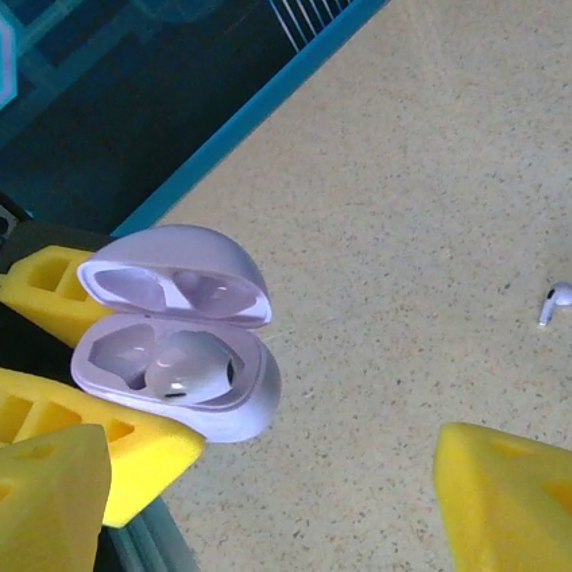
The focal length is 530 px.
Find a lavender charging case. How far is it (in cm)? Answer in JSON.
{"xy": [169, 278], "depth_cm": 11.5}
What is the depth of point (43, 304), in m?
0.138
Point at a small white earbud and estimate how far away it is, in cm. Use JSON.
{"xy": [564, 294], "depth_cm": 34.8}
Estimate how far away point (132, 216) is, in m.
0.724
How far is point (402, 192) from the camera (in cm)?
49.0
